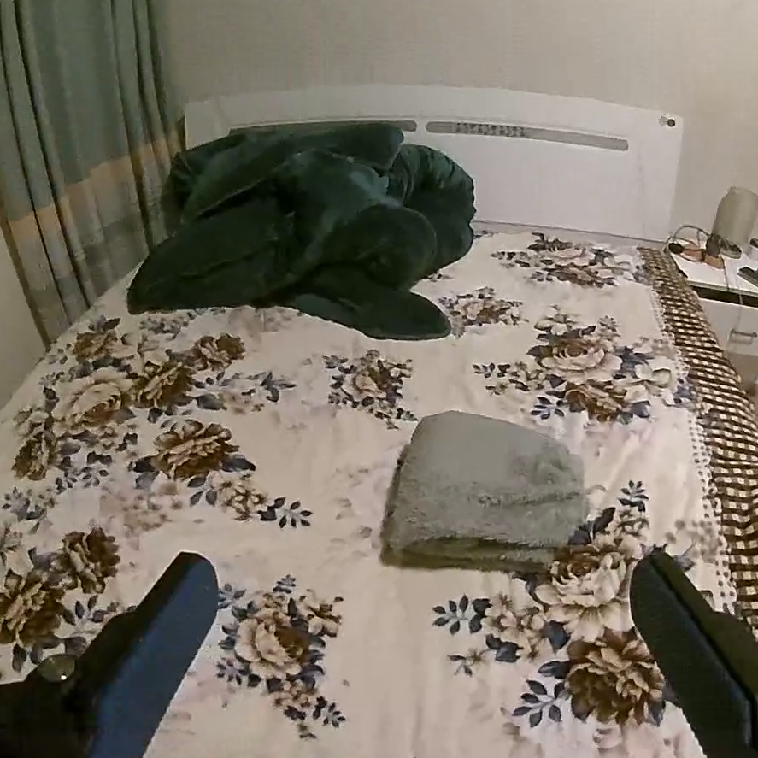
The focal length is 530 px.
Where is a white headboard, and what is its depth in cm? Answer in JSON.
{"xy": [552, 166], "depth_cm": 168.8}
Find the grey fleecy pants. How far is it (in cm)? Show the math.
Position in the image: (485, 496)
Opposite edges: (390, 485), (587, 501)
Span in the image = sqrt((587 - 390)^2 + (501 - 485)^2) = 198 px
True span: about 31.7 cm
Depth = focal length * true span / span in the image = 530 * 31.7 / 198 = 84.9 cm
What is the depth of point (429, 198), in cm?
153.5
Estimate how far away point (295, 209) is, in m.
1.220
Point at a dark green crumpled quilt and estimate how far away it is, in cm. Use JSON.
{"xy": [305, 231], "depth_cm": 119.1}
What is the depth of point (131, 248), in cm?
166.8
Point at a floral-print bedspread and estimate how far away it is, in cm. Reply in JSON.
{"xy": [263, 473], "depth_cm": 91.8}
